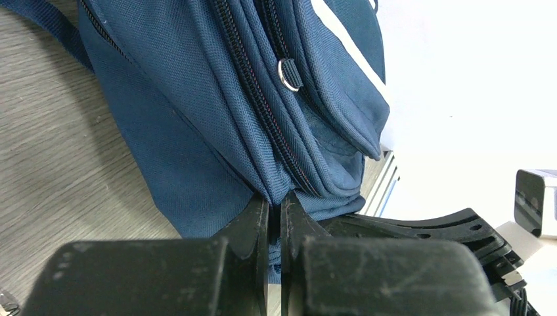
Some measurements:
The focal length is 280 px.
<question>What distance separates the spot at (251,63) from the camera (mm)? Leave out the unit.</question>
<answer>102</answer>
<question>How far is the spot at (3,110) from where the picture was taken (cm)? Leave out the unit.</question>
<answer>16.0</answer>
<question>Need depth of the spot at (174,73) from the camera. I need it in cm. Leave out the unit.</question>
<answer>10.7</answer>
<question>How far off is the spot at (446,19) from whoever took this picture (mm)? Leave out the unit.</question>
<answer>455</answer>
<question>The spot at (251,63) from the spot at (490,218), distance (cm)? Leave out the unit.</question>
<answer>70.8</answer>
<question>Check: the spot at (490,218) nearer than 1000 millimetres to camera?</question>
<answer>yes</answer>
